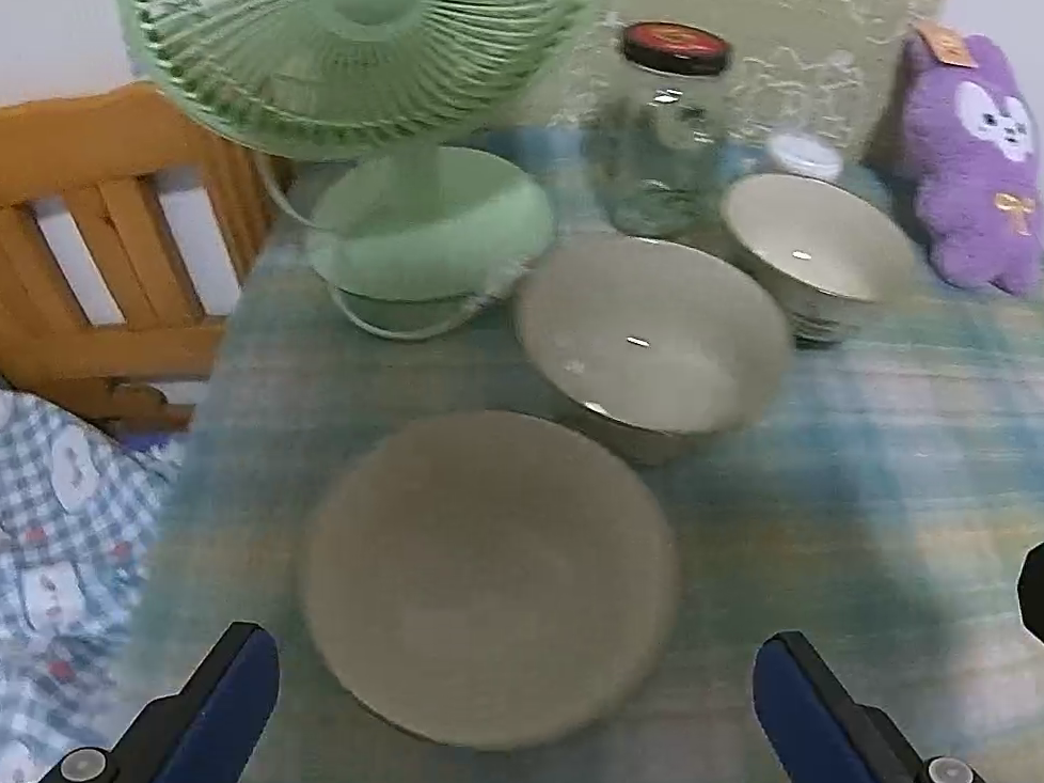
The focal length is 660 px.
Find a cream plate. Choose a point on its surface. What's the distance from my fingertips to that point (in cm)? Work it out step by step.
Where the fingertips would meet: at (511, 620), depth ≈ 13.1 cm
Cream plate: at (491, 569), depth ≈ 24.3 cm
Forward = object depth - fingertip depth = 24.3 - 13.1 = 11.2 cm
Right of the fingertips ≈ -0.8 cm
Down from the fingertips ≈ 1.0 cm
Straight-line distance = √(forward² + right² + down²) = √(11.2² + (-0.8)² + 1.0²) = 11.3 cm
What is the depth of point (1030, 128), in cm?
36.8
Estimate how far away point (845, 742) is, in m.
0.08
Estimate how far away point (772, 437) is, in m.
0.34
